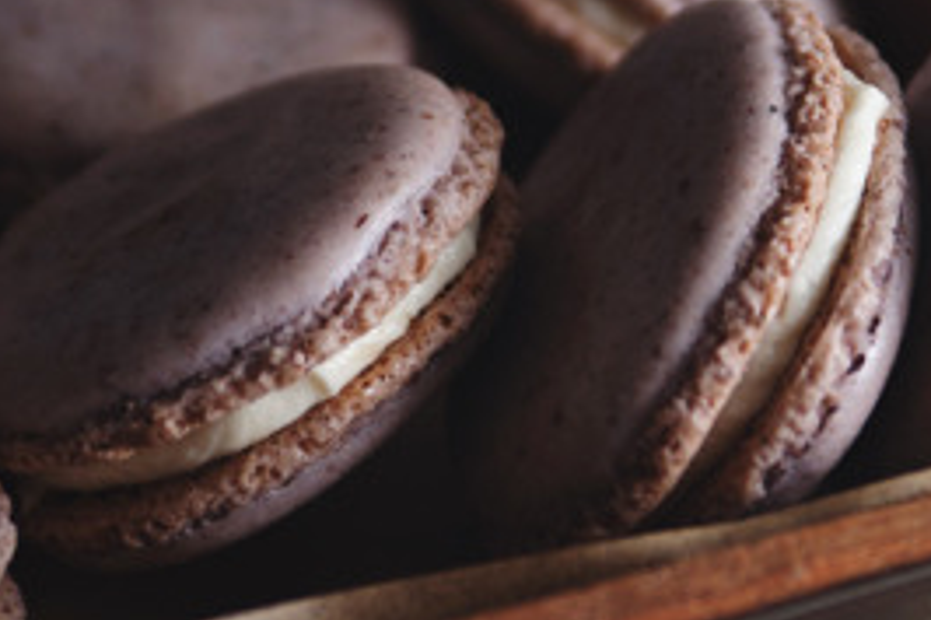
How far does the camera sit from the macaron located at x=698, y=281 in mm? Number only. 255
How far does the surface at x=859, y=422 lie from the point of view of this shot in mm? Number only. 258
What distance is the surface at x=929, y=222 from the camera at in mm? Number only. 269
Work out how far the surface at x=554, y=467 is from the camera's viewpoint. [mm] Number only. 261
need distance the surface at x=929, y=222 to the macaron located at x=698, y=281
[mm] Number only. 23
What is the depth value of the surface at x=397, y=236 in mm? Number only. 261
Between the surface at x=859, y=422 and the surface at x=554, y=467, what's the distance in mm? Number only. 23
